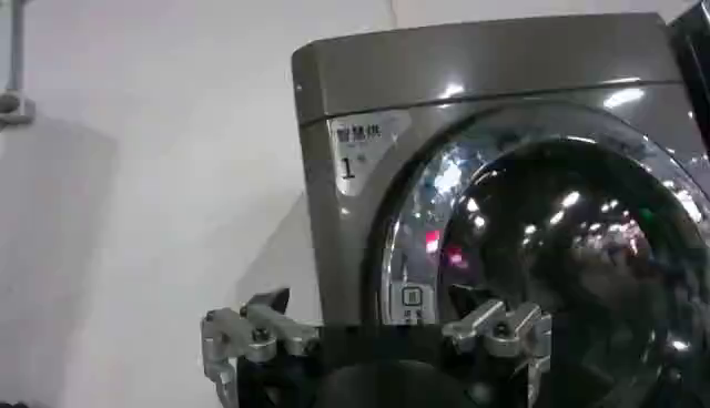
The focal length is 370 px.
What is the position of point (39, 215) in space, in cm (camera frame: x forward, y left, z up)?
(122.5, 106.8, -2.3)

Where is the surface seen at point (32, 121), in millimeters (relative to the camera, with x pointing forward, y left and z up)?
(1282, 1139, 308)

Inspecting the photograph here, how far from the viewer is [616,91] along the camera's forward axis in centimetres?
61.0

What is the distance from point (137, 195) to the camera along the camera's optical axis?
1.271m

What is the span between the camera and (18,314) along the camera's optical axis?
1164 mm

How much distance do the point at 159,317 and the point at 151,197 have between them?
0.409 meters

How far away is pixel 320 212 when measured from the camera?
0.553 m

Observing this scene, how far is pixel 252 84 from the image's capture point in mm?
1389

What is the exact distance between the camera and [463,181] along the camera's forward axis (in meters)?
0.521

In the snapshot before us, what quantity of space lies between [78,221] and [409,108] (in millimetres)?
1244

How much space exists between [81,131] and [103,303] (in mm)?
614

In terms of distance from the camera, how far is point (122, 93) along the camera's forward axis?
4.375 ft

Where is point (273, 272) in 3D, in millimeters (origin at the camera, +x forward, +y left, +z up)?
(1269, 286, -220)

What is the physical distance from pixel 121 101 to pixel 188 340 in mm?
891

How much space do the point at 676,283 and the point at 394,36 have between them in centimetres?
57.9

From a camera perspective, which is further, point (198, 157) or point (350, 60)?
point (198, 157)

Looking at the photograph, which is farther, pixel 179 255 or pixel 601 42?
pixel 179 255

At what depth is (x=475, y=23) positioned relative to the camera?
1.951 feet

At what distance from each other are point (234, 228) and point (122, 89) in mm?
672

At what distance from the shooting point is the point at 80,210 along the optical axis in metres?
1.242

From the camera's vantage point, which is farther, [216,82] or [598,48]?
[216,82]
